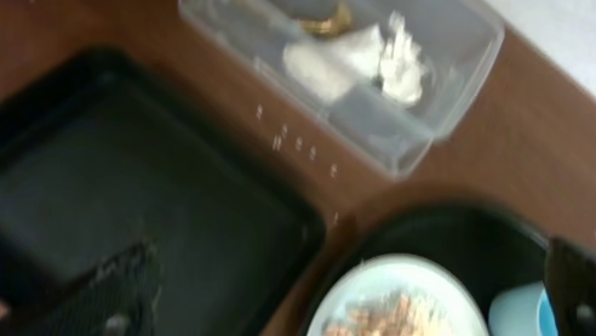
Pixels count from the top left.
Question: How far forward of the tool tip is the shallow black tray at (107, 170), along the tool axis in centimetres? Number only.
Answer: 21.7

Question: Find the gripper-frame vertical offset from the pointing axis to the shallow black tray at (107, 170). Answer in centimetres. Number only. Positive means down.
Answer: 11.7

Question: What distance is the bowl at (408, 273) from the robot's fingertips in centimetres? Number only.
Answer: 31.4

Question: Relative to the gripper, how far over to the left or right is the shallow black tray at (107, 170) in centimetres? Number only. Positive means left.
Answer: 21.8

